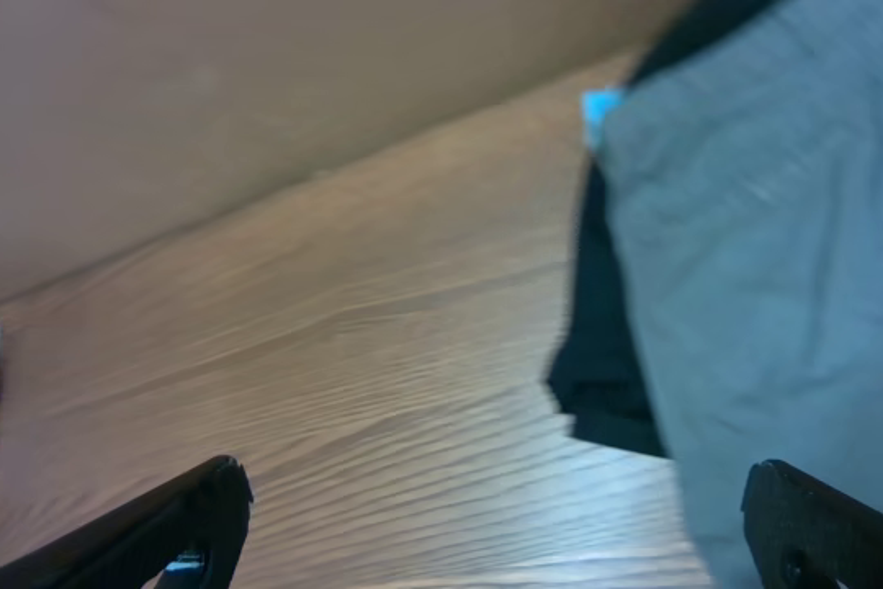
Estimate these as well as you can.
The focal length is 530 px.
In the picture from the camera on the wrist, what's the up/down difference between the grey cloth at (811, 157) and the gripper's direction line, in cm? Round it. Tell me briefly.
Nudge it 1 centimetre up.
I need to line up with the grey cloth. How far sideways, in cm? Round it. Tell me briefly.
It's 20 centimetres right.
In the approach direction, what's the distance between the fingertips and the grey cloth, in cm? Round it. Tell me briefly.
Close to 27 centimetres.
